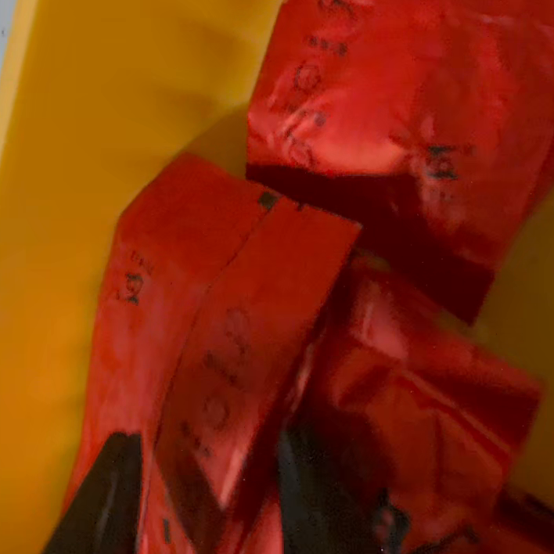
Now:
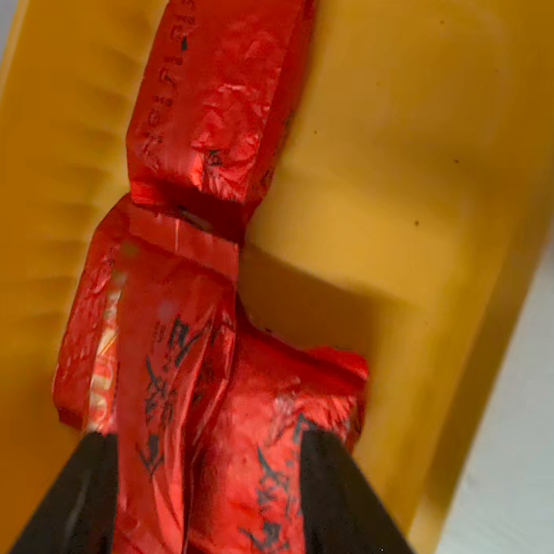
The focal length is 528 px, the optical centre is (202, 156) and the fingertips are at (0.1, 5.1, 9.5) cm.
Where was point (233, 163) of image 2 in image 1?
[483, 168]
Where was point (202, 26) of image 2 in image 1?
out of view
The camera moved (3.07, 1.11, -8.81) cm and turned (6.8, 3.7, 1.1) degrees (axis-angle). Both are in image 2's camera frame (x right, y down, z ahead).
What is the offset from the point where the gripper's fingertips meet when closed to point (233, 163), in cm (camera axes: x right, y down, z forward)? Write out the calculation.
Same point in image 1: (483, 168)
Lens distortion: small
Without the rotation = (483, 168) rotated by (-6.8, -3.7, -1.1) degrees = (444, 225)
Parallax in x = 444 - 233 = 211 px
Pixels from centre = 444 - 202 = 242 px
Depth = (focal length · move right - pixels from centre · move ahead) / parallax = (528 · 3.07 - 242 · (-8.81)) / 211 = (1620.96 - (-2132.02)) / 211 = 3752.98 / 211 = 17.8 cm
Right of the camera = (x - centre x) · depth / focal length = (233 - 202) · 17.8 / 528 = 1.0 cm
Down from the camera = (y - centre y) · depth / focal length = (163 - 156) · 17.8 / 528 = 0.2 cm
From the fingertips = (right, down, depth) - fingertips = (1.0, 0.2, 17.8) - (0.1, 5.1, 9.5) = (0.9, -4.9, 8.3) cm
Between the fingers? no
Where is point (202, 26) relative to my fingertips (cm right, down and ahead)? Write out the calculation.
Same point in image 1: out of view, so can't triangulate
Estimated depth ≈ 19.1 cm
Right of the camera ≈ 0.0 cm
Down from the camera ≈ -4.4 cm
From the fingertips = (right, down, depth) - fingertips = (0.0, -4.4, 19.1) - (0.1, 5.1, 9.5) = (-0.1, -9.5, 9.6) cm
Between the fingers? no
